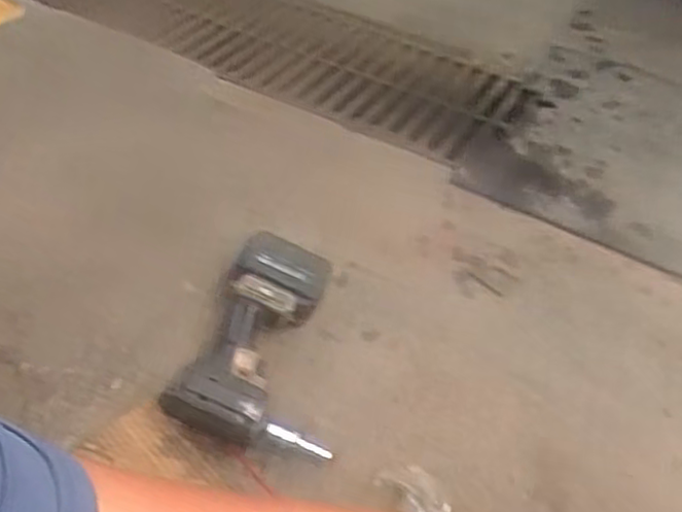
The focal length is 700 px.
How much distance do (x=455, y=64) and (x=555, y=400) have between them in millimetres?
934

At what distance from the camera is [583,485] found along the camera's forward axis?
821 mm

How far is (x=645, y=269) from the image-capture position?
3.567 ft

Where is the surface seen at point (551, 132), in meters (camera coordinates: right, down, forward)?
(0.396, -0.232, 1.314)

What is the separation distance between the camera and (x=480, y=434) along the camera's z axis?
34.44 inches

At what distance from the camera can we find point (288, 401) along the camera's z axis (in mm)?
883

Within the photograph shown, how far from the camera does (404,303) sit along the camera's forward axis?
1.009 meters

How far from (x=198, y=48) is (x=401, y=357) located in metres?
1.285

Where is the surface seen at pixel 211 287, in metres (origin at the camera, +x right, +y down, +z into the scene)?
(-0.178, 0.044, 0.958)

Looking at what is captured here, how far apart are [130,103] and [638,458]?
114.5 cm

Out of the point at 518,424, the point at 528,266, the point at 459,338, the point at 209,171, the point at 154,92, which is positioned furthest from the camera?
the point at 154,92

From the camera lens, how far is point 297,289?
0.927 metres

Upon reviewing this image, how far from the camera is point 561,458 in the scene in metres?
0.844

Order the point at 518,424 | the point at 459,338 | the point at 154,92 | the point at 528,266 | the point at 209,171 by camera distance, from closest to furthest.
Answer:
the point at 518,424 → the point at 459,338 → the point at 528,266 → the point at 209,171 → the point at 154,92

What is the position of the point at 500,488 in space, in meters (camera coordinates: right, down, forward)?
(0.188, 0.275, 0.828)

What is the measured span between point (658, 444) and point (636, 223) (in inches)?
17.22

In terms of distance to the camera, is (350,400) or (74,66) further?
(74,66)

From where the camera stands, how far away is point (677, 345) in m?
0.973

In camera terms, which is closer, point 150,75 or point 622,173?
point 622,173

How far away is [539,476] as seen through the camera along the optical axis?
83.1cm

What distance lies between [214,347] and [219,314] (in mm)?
58

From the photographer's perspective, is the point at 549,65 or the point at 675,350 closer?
the point at 675,350

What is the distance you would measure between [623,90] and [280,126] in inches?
28.38
